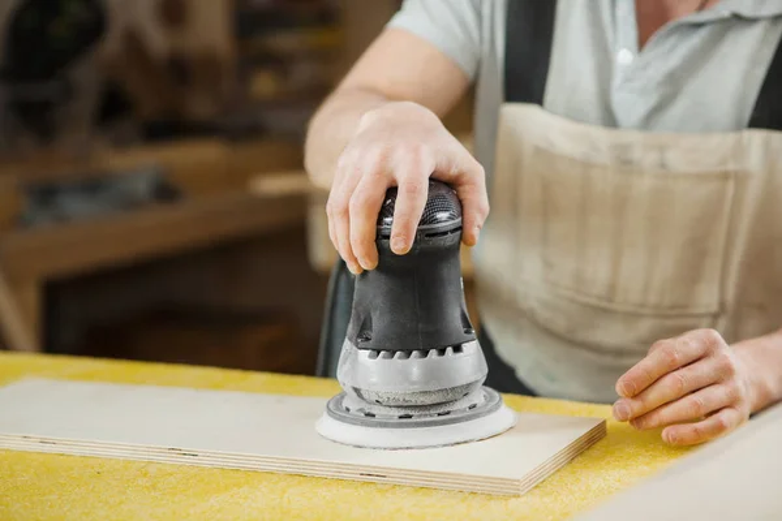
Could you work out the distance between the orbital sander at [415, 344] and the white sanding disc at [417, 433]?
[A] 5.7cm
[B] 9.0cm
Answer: [A] 5.7cm
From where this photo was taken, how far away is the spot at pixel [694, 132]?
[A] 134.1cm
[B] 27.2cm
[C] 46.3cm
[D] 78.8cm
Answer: [A] 134.1cm
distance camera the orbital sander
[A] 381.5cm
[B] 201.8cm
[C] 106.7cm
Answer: [C] 106.7cm
